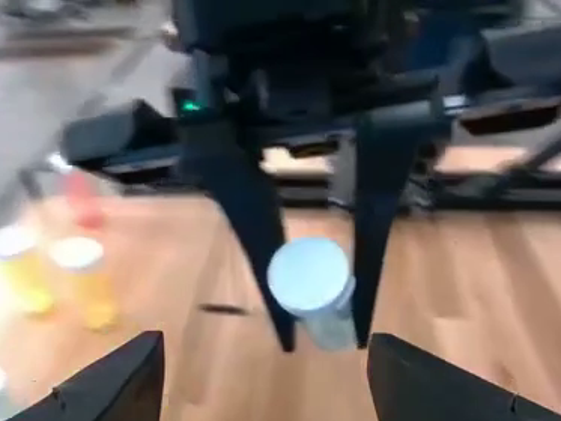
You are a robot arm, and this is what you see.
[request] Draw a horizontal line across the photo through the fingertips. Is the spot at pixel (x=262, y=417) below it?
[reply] Yes.
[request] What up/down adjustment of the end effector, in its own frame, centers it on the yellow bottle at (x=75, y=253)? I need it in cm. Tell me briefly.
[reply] It's 3.8 centimeters down in the gripper's frame.
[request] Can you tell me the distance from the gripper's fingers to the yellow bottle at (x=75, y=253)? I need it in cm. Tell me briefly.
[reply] Estimated at 22.5 centimeters.
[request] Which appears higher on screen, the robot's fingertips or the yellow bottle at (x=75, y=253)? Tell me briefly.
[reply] The yellow bottle at (x=75, y=253) is higher in the image.
